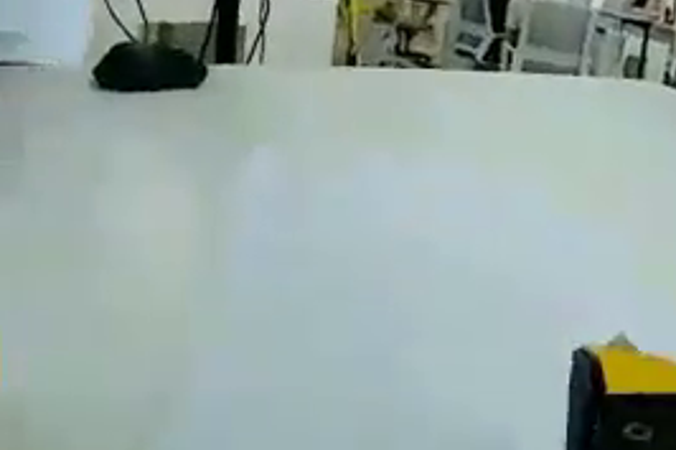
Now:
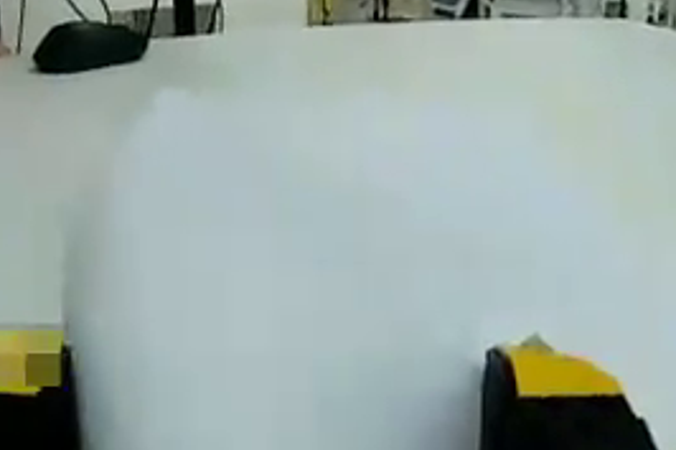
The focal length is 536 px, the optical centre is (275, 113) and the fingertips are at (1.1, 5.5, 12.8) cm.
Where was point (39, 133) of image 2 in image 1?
[113, 156]
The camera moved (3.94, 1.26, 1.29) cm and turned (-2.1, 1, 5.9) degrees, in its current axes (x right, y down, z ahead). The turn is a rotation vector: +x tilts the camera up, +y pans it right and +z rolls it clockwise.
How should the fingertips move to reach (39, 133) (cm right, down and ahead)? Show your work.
Match in image 1: (113, 156)
Lens distortion: too large to triangulate
Depth by eye: about 29.3 cm
Right of the camera: about -13.8 cm
Down from the camera: about 1.2 cm
From the fingertips = (right, down, depth) - fingertips = (-13.8, 1.2, 29.3) - (1.1, 5.5, 12.8) = (-14.9, -4.3, 16.5) cm
Is that point where the fingertips would close? no
